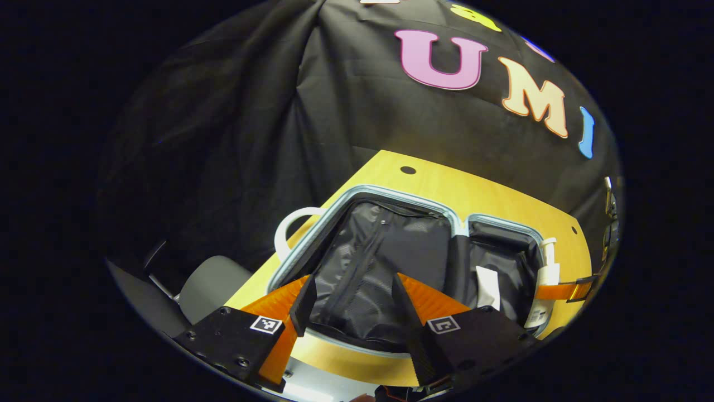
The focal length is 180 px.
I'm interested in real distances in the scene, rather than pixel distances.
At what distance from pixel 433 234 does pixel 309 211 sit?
22.5 cm

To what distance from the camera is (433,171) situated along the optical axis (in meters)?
0.581

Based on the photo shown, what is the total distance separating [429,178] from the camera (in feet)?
1.763

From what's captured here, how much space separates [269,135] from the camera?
0.573 metres

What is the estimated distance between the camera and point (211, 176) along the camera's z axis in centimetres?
46.1

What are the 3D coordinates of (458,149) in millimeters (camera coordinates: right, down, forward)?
(368, -225, 549)

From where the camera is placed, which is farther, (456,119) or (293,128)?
(293,128)

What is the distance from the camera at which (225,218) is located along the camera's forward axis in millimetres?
568

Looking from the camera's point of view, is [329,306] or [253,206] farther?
[253,206]

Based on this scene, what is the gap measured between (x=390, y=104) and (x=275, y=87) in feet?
1.418

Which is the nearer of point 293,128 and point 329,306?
point 329,306

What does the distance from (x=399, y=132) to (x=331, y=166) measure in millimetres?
357

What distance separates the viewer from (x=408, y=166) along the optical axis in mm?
597

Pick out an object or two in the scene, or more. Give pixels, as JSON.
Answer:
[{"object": "grey chair", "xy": [214, 285]}]

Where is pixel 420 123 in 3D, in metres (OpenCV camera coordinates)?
(0.224, -0.325, 0.542)

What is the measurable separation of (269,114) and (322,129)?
24.1cm

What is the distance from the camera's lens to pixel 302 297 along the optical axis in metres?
0.100

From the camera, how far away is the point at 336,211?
299 millimetres
